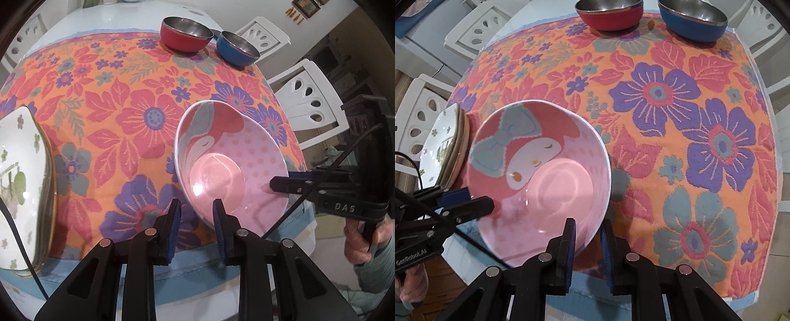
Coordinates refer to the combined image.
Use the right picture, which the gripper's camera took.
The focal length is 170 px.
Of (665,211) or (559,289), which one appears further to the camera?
(665,211)

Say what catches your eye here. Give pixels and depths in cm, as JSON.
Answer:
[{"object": "floral tablecloth", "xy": [680, 100], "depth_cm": 17.8}]

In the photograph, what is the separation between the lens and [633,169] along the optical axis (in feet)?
0.556

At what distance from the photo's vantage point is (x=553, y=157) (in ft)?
0.631

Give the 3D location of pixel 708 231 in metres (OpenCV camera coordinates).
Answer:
(0.115, 0.065, 0.129)

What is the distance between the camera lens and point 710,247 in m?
0.123

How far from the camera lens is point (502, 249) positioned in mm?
125

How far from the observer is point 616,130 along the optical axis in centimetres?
18.8

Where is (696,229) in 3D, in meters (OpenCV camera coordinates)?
(0.101, 0.063, 0.134)

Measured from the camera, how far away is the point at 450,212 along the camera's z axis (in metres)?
0.105

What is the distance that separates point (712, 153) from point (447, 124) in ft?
1.552

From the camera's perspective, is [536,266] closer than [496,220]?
Yes

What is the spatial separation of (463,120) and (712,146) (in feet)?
1.224

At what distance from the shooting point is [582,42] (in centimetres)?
26.0

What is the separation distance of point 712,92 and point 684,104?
5.1cm

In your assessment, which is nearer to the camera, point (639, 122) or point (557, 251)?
point (557, 251)

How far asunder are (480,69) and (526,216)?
44.5 centimetres

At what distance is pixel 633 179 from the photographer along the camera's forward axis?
166 millimetres
